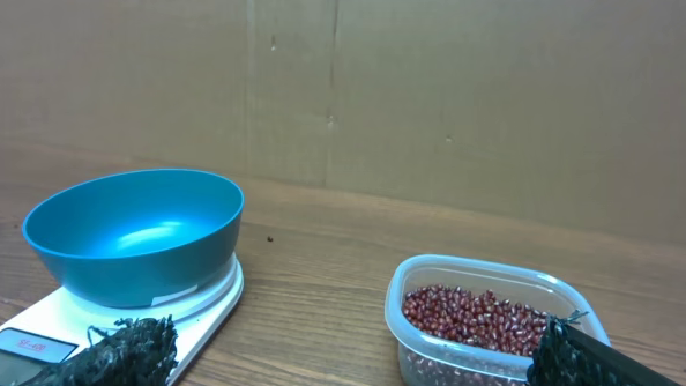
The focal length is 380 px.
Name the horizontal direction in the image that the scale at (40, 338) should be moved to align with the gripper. right
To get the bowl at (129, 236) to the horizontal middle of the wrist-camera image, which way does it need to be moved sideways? right
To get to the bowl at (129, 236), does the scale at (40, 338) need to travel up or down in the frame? up
